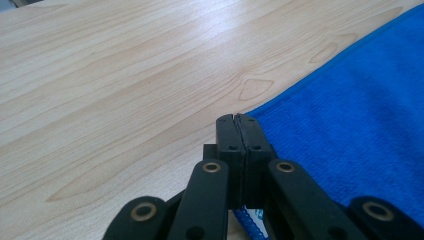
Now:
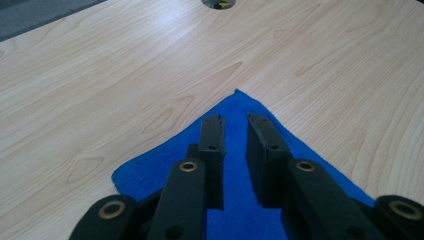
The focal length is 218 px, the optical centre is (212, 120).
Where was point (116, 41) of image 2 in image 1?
out of view
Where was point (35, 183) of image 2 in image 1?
[205, 96]
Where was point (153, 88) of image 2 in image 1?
[309, 23]
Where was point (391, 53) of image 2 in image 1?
out of view
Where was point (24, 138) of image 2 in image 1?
[184, 54]
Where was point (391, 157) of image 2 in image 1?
out of view
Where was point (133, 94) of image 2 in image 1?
[289, 26]
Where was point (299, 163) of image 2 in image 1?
on the gripper
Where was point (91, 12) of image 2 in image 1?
out of view
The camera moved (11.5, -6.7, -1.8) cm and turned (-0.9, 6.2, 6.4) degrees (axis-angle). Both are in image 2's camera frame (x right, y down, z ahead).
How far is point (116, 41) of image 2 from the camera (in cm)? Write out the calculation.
In image 1: out of view, so can't triangulate
Depth by eye ≈ 24.7 cm
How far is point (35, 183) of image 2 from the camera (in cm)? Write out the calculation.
In image 1: (205, 96)
Lens distortion: small
Corrected for the turn = (205, 96) rotated by (0.9, -6.2, -6.4) degrees = (178, 95)
Shift in x = 178 − 35 = 143 px
Pixels from centre = 178 − 212 = -34 px
Depth = (focal length × move right − pixels from centre × move ahead) / shift = (218 × 11.5 − (-34) × (-1.8)) / 143 = (2507 − 61.2) / 143 = 2445.8 / 143 = 17.1 cm
